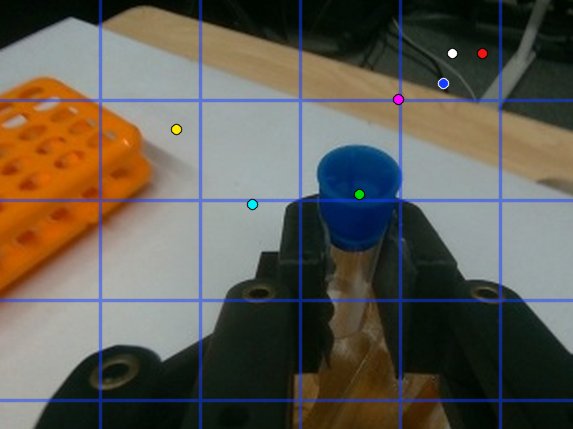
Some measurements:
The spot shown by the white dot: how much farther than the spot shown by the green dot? The front-to-back separation from the spot shown by the green dot back to the spot shown by the white dot is 1497 mm.
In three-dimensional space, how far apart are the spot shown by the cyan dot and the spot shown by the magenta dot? A straight line from the spot shown by the cyan dot to the spot shown by the magenta dot would be 188 mm long.
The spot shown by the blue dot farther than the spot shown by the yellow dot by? Relative to the camera, the spot shown by the blue dot is deeper than the spot shown by the yellow dot by 1109 mm.
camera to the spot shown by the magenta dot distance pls Relative to the camera, the spot shown by the magenta dot sits at a depth of 373 mm.
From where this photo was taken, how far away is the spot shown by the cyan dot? In camera coordinates, the spot shown by the cyan dot has a depth of 278 mm.
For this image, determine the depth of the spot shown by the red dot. The spot shown by the red dot lies at roughly 1549 mm from the camera.
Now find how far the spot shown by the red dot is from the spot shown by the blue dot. As the crow flies, the spot shown by the blue dot to the spot shown by the red dot is 276 mm.
